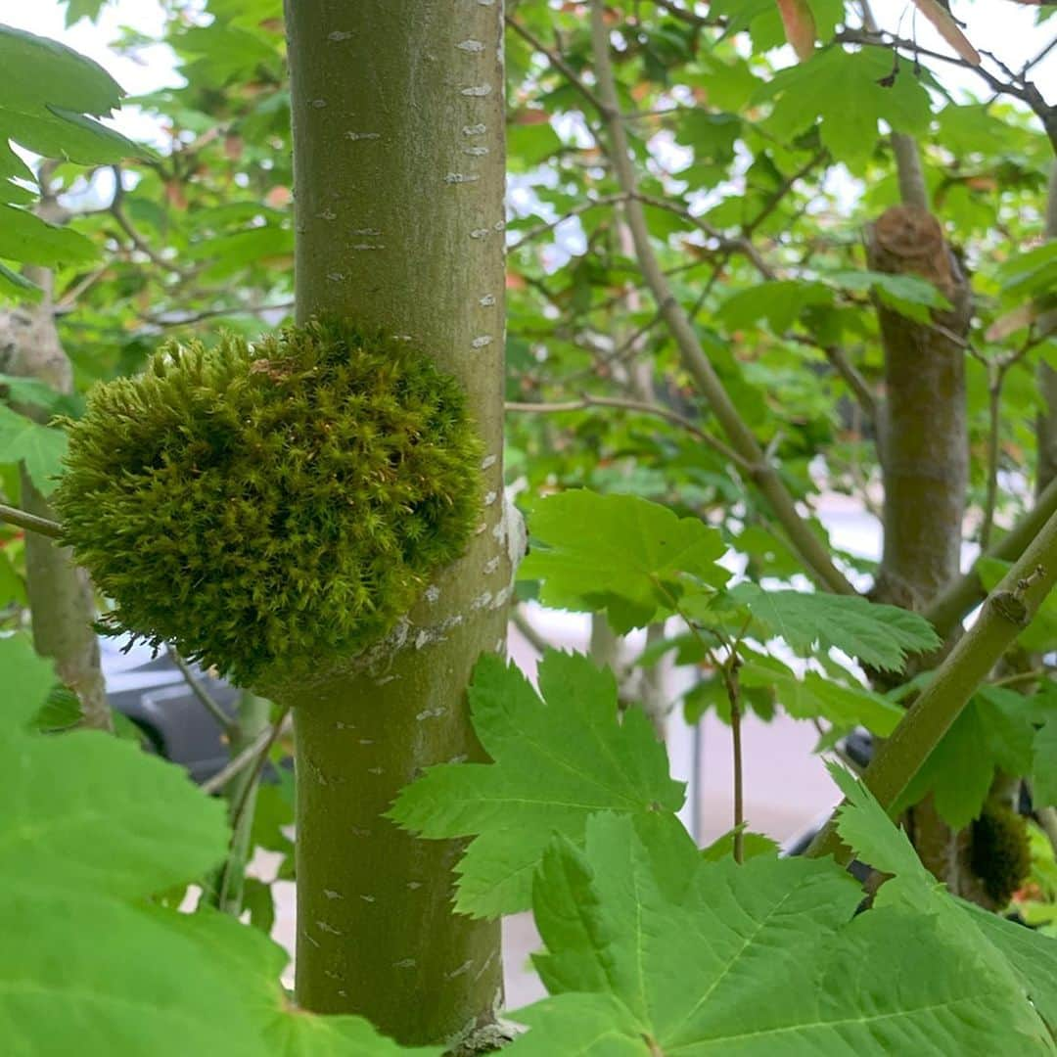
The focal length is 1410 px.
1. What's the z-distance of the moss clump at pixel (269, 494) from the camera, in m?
The moss clump at pixel (269, 494) sits about 0.288 metres away.
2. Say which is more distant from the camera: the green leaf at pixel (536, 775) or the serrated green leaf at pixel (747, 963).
The green leaf is further away.
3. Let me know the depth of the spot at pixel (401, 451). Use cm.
I'd say 29.7 centimetres.
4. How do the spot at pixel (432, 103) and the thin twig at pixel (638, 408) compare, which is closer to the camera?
The closer one is the spot at pixel (432, 103).
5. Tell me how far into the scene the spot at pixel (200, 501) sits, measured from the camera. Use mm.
Somewhere near 286 millimetres.
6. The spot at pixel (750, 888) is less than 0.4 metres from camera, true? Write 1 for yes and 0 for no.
1
